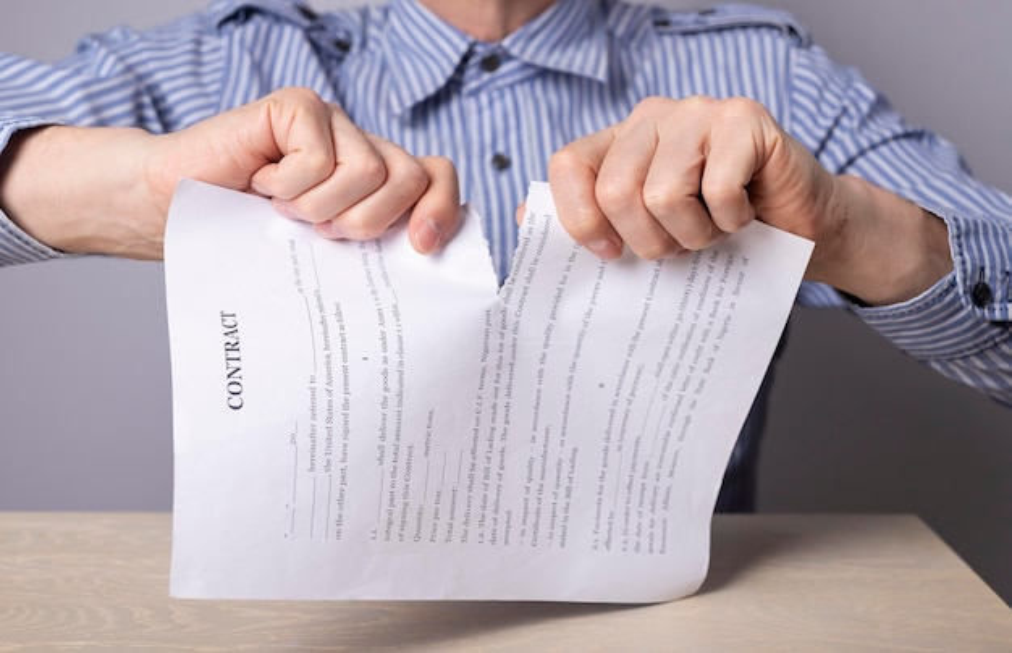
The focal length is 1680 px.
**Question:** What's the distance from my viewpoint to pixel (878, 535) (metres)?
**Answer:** 0.981

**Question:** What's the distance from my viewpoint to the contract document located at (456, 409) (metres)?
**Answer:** 0.800

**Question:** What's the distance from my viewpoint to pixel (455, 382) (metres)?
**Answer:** 0.794

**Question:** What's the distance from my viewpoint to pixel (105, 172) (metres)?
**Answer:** 0.866

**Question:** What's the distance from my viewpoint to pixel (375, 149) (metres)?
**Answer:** 0.800

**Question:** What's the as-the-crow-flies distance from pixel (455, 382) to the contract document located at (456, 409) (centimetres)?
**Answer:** 1.5

